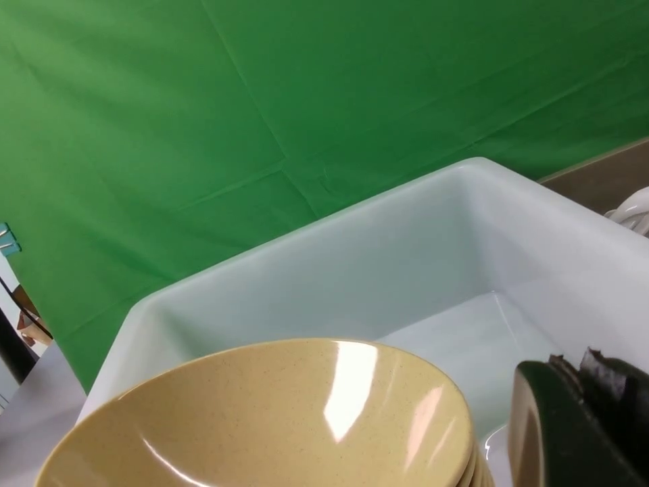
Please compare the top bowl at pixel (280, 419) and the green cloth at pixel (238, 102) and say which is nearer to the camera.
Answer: The top bowl.
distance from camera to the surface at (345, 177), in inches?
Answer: 26.8 in.
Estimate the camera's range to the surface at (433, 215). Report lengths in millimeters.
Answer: 647 mm.
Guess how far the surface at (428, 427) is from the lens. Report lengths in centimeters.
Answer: 32.4 cm.
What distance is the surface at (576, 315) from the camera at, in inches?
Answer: 18.1 in.
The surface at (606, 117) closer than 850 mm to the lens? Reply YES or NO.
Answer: YES.
